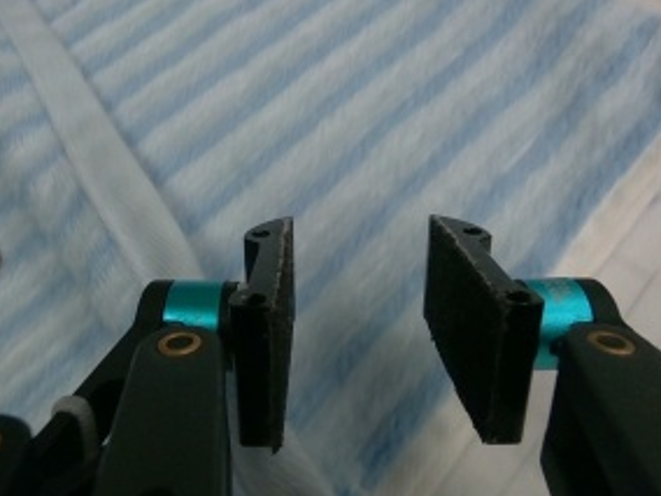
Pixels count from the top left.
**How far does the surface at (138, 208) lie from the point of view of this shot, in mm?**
I'd estimate 142 mm.

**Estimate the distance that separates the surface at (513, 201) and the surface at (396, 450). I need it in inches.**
Roughly 3.0 in.

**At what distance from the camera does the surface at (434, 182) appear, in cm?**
Its depth is about 14.8 cm.

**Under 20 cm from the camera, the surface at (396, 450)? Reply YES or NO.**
YES

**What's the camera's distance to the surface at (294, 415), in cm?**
It's roughly 11.7 cm from the lens.

